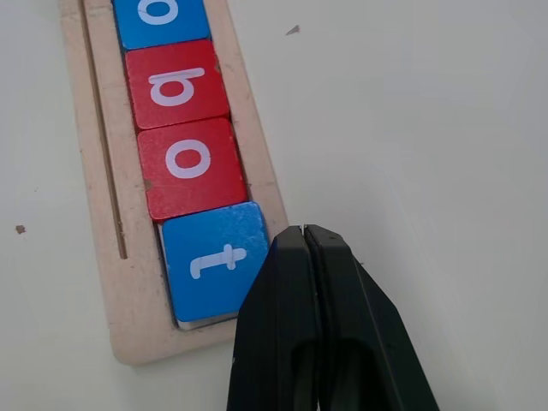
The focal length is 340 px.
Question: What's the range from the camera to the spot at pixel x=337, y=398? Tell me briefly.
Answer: The spot at pixel x=337, y=398 has a depth from the camera of 0.064 m.

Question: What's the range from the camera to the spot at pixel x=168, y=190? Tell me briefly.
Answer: The spot at pixel x=168, y=190 has a depth from the camera of 0.108 m.

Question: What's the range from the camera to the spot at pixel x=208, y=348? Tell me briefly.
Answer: The spot at pixel x=208, y=348 has a depth from the camera of 0.115 m.

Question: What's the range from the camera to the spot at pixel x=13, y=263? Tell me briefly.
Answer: The spot at pixel x=13, y=263 has a depth from the camera of 0.119 m.

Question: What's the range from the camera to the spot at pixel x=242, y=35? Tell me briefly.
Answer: The spot at pixel x=242, y=35 has a depth from the camera of 0.146 m.

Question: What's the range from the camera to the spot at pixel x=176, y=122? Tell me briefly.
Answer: The spot at pixel x=176, y=122 has a depth from the camera of 0.115 m.

